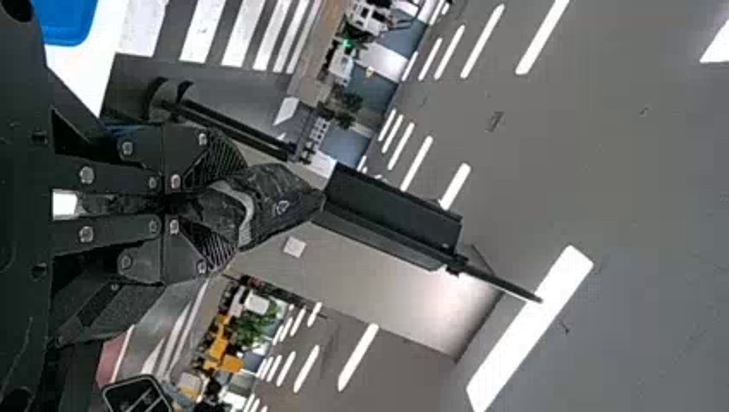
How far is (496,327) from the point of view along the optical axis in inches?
102.75

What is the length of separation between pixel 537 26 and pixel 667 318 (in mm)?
3689

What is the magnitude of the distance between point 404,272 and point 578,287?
1.066 m

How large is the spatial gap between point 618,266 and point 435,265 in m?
0.942

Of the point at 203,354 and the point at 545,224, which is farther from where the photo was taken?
the point at 203,354

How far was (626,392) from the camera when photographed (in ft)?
5.194

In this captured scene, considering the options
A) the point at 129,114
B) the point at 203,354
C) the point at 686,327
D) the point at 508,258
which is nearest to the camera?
the point at 686,327

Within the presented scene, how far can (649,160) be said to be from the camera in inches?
78.84

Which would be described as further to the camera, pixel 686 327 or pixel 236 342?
pixel 236 342

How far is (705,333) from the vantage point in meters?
1.410

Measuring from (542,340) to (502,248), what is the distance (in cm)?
94.9

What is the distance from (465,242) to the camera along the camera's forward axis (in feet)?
11.889

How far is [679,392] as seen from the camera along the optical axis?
4.615ft

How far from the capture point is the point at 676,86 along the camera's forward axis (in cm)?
204.4

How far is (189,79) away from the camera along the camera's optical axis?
2.631 metres

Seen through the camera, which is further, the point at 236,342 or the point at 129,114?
the point at 236,342

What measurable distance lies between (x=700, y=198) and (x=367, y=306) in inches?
77.56

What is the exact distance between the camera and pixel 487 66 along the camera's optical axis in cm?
524.4

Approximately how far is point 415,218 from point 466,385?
1.554 metres

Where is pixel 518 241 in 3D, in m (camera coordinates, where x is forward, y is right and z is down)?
(2.820, 1.164, 0.284)

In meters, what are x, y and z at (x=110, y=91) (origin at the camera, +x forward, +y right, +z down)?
(1.827, -1.261, -0.558)

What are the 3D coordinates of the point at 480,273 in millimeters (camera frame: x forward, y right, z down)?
(1833, 569, 346)

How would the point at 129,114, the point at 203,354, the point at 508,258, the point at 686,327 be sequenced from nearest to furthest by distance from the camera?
the point at 686,327, the point at 129,114, the point at 508,258, the point at 203,354
